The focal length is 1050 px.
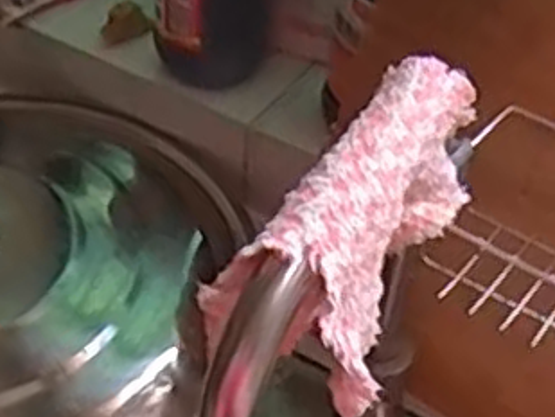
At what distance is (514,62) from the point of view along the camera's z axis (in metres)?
0.611

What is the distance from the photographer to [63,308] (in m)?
0.762

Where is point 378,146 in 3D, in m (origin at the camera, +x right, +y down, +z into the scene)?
(0.043, -0.026, 0.446)

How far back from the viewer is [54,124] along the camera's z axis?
842 mm

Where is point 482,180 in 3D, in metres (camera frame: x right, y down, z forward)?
(0.118, -0.016, 0.606)

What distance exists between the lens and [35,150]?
0.843m

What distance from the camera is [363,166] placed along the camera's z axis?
43.6 cm

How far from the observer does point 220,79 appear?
0.802 m

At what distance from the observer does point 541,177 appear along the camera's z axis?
1.954 feet

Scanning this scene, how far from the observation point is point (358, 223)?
1.386 feet

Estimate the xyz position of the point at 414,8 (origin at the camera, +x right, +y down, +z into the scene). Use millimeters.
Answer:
(82, -120, 630)

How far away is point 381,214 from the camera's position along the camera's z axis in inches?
17.38

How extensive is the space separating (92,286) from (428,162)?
1.234 feet
